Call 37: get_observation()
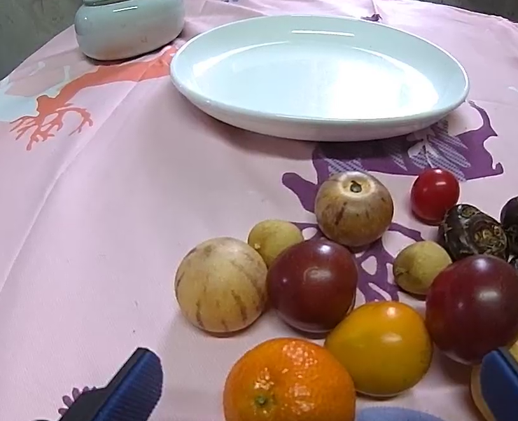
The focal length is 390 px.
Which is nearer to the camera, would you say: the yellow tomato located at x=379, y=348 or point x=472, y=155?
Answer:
yellow tomato located at x=379, y=348
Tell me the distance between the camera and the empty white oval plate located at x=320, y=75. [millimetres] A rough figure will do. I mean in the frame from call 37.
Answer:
346
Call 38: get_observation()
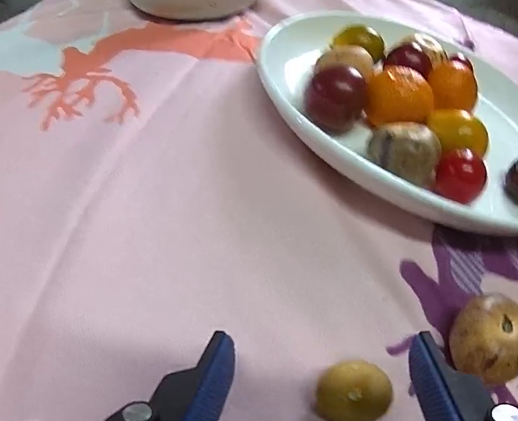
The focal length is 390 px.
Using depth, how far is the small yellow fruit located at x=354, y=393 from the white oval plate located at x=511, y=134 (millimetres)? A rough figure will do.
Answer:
271
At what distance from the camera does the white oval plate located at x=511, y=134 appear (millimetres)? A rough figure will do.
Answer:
276
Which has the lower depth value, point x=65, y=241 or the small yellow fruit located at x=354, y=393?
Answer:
small yellow fruit located at x=354, y=393
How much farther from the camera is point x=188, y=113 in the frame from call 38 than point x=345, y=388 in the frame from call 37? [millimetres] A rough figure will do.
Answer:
116
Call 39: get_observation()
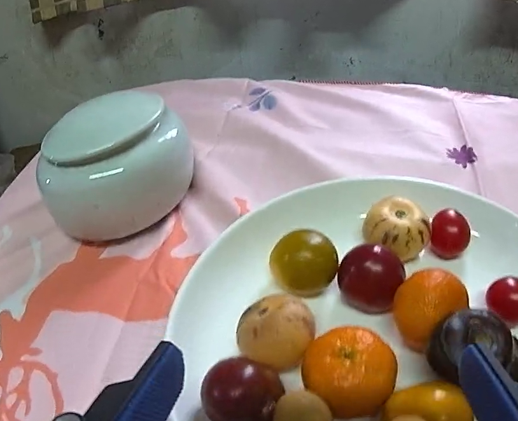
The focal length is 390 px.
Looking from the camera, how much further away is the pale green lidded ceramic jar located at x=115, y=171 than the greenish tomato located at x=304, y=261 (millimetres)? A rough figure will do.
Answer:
48
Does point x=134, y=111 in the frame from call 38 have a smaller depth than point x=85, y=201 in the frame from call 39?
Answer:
Yep.
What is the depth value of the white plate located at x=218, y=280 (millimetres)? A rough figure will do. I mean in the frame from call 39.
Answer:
233
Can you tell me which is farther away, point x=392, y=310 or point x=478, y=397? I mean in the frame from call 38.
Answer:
point x=392, y=310
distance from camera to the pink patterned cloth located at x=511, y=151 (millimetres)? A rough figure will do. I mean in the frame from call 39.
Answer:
328
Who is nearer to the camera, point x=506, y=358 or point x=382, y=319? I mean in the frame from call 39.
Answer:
point x=506, y=358
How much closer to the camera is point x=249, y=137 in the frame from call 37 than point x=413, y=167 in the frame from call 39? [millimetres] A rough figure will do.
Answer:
42
